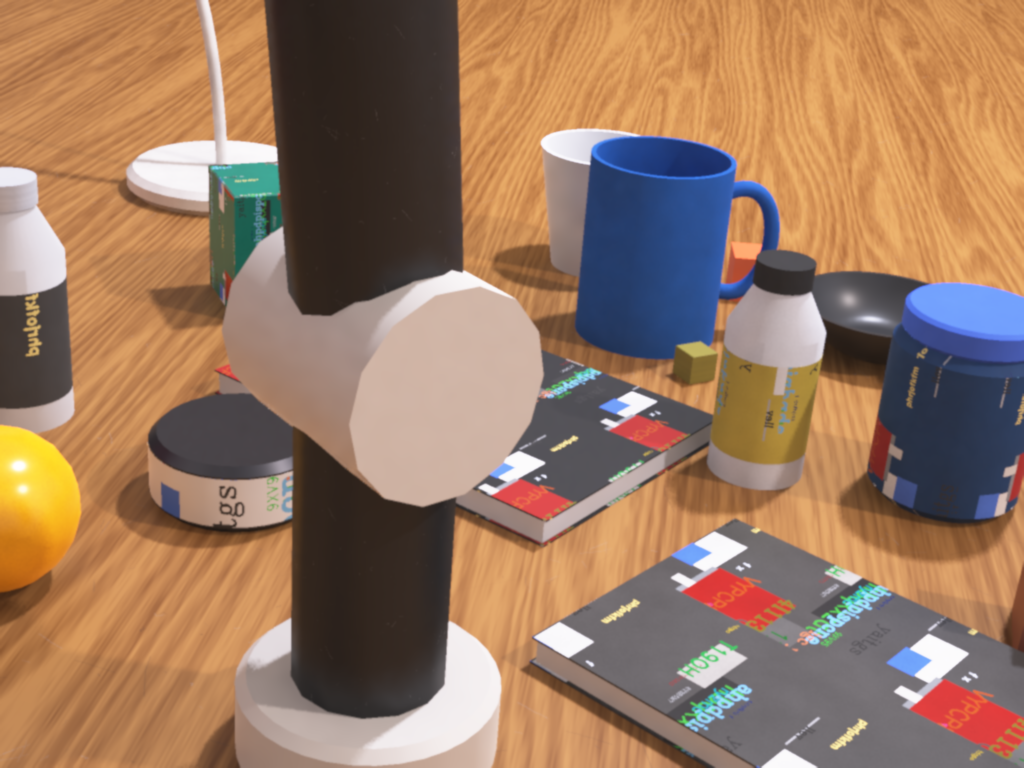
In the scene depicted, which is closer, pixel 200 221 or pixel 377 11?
pixel 377 11

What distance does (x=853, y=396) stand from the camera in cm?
89.0

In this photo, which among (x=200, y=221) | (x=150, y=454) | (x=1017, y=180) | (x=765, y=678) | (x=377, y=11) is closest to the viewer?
(x=377, y=11)

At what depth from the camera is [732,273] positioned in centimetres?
101.0

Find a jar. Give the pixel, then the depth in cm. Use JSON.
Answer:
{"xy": [953, 405], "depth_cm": 72.9}

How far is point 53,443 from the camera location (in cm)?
77.0

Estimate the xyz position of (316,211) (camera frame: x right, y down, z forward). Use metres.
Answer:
(-0.059, -0.052, 0.453)

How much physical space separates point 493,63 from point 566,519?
0.954 meters

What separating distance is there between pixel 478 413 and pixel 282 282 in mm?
76

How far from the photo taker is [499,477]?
2.426 ft

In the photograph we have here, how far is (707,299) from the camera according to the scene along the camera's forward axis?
0.918m

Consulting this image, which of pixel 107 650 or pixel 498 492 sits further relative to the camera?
pixel 498 492

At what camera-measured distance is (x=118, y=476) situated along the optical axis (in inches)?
29.29

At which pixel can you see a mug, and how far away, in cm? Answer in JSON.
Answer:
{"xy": [659, 244], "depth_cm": 88.7}

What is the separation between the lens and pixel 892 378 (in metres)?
0.755

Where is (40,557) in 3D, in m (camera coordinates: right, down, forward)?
(-0.196, 0.072, 0.627)

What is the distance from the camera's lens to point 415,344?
45.6 centimetres

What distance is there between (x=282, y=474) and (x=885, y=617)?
0.277 metres

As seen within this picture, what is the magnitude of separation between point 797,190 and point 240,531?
698 mm
